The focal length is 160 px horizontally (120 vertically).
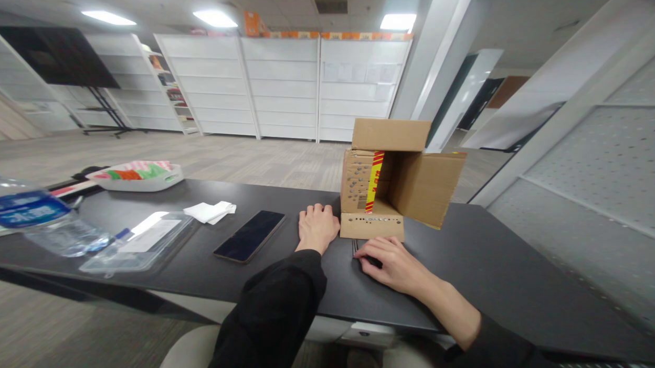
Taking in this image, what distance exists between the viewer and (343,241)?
0.375 m

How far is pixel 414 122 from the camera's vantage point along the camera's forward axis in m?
0.316

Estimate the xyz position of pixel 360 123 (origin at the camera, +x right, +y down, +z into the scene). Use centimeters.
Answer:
(6.4, -15.6, 32.3)

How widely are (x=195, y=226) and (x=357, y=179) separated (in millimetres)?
426

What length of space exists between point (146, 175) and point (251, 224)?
407 mm

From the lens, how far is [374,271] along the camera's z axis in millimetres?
285

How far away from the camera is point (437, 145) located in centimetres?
315.1

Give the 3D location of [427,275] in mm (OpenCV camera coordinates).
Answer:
(159, 193, 261)

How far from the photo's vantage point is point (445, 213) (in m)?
0.328

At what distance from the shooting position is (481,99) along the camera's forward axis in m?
5.768

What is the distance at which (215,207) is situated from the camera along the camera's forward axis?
0.441 m

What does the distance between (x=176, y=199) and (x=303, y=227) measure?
47.8 centimetres

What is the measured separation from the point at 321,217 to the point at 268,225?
13.5cm

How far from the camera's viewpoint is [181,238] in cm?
36.8

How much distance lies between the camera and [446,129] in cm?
306.6

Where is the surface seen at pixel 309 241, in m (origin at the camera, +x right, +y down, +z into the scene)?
(-0.035, 0.153, 0.326)

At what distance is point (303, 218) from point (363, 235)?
152 mm

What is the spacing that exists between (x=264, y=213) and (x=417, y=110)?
3.098 metres
